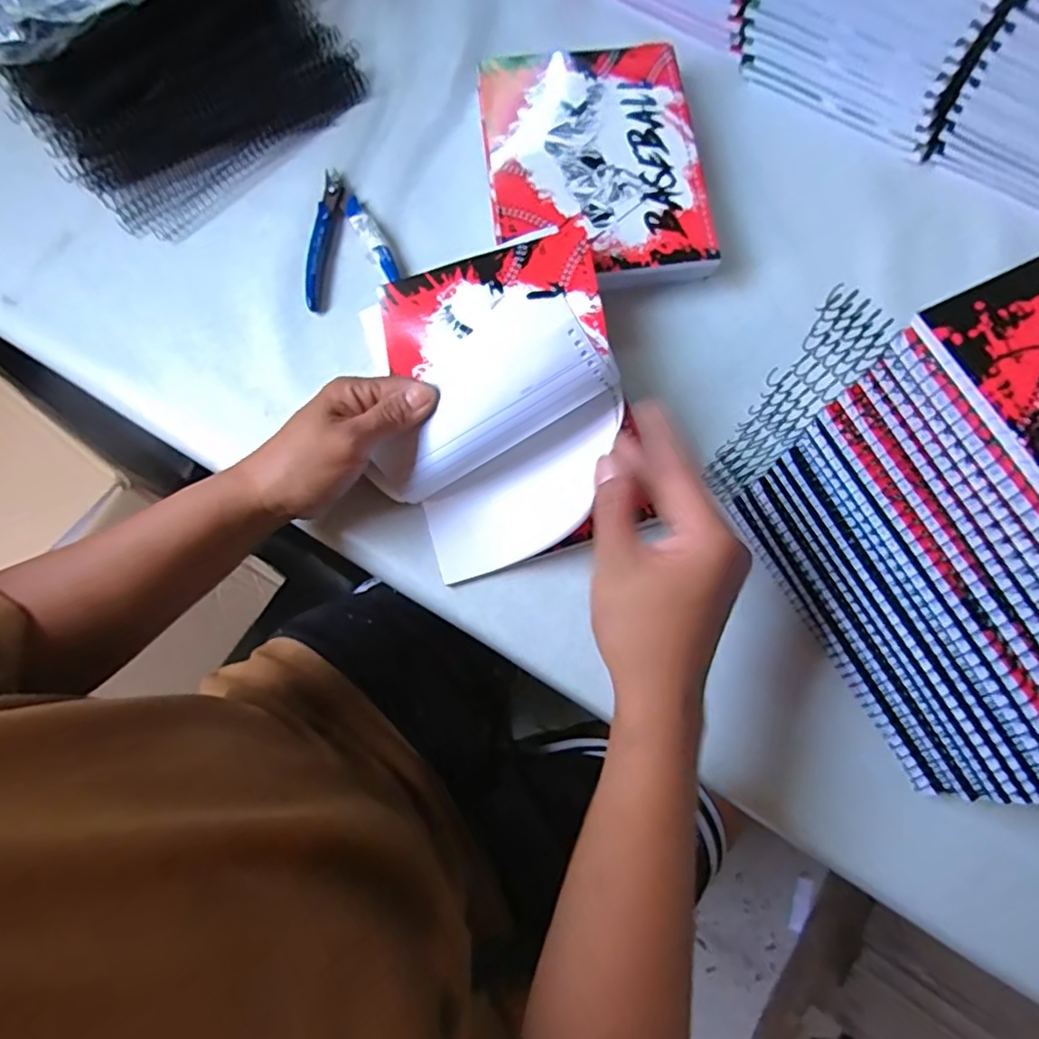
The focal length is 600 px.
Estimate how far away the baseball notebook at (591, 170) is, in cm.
44.2
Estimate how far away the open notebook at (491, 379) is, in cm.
35.7
